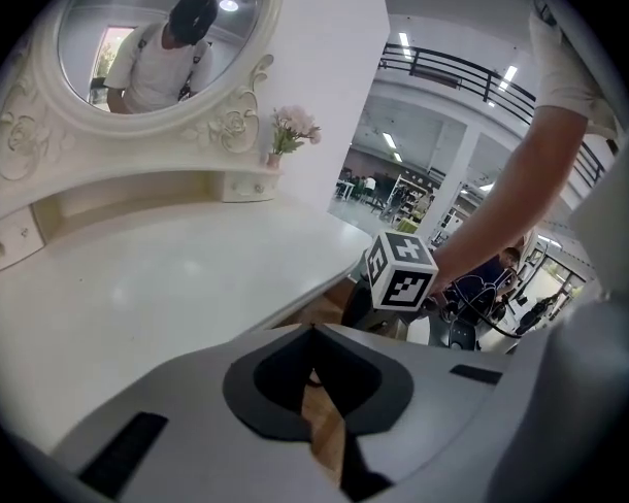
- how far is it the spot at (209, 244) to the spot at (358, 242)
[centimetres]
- about 32.5 centimetres
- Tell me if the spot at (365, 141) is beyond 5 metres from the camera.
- nope
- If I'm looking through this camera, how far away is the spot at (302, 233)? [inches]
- about 13.0 inches
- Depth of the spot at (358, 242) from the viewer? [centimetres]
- about 38.8 centimetres
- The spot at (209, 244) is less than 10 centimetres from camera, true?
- nope
